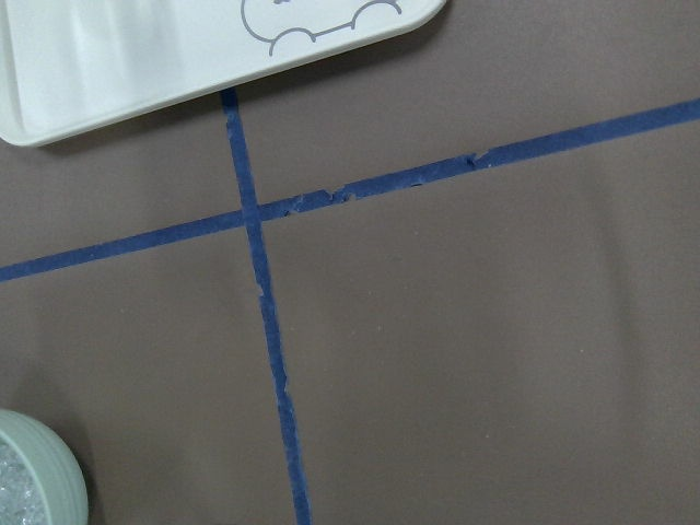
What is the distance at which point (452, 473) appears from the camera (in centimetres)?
27.3

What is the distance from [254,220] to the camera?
30.2 cm

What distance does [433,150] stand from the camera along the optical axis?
27.6 cm

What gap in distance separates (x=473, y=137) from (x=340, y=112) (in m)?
0.076

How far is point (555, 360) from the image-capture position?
0.261 m

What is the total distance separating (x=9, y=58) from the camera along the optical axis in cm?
34.3

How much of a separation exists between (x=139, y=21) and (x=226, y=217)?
138 millimetres

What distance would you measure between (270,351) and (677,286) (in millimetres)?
218

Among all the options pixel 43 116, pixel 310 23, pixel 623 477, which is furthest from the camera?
pixel 43 116

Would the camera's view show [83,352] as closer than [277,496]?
No

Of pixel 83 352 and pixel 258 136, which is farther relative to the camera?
pixel 83 352

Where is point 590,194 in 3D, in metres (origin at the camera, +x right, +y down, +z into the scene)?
(0.121, -0.034, 0.257)

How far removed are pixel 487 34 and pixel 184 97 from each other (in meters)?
0.177

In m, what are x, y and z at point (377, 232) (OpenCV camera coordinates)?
(0.015, -0.016, 0.283)

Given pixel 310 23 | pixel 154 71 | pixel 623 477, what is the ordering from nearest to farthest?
pixel 623 477 < pixel 310 23 < pixel 154 71

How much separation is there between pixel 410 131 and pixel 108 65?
0.658 feet

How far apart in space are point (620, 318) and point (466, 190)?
0.331 feet

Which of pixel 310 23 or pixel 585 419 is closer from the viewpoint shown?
pixel 585 419

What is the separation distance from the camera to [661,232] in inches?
9.82

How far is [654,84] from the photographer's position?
0.820 feet

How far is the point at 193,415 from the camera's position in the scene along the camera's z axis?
31.1 centimetres

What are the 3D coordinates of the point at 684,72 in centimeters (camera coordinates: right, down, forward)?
(16.3, -9.2, 24.7)

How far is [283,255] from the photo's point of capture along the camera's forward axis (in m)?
0.297
